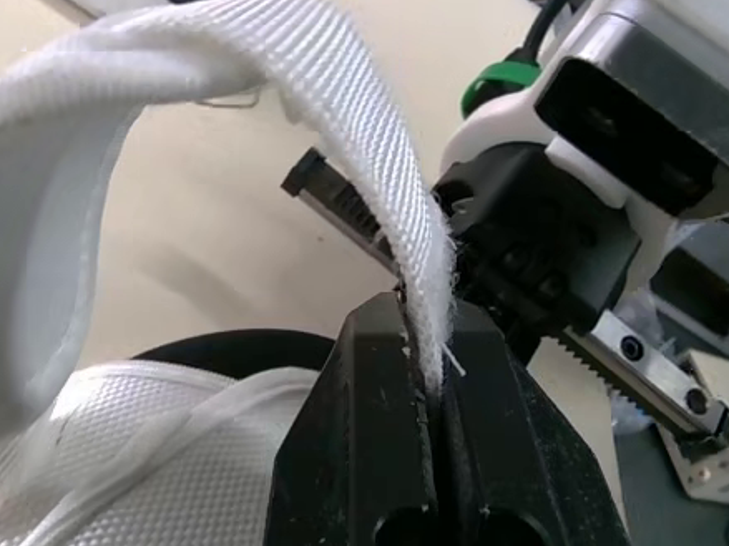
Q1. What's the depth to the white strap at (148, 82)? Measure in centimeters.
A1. Its depth is about 5.6 centimeters.

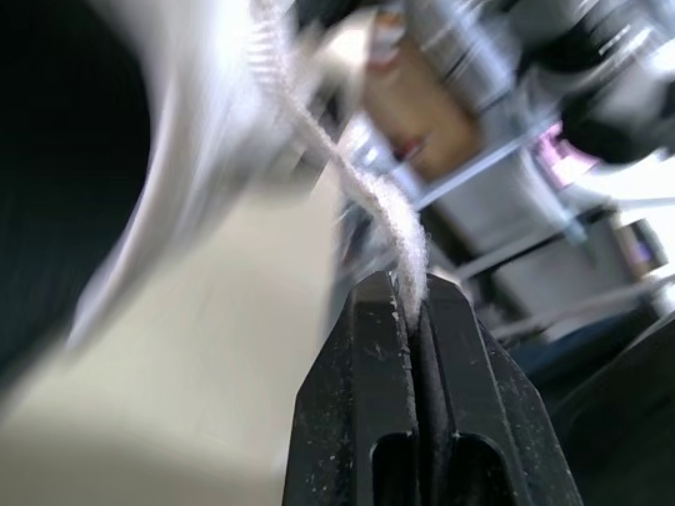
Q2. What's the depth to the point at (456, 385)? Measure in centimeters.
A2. Its depth is about 6.1 centimeters.

